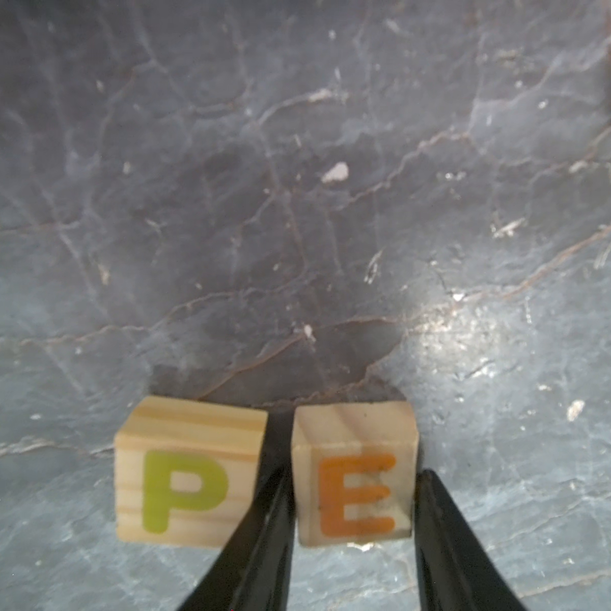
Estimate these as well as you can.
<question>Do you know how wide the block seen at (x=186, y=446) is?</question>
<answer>Approximately 1.2 inches</answer>
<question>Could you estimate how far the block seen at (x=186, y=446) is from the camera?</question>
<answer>Approximately 2.9 inches</answer>
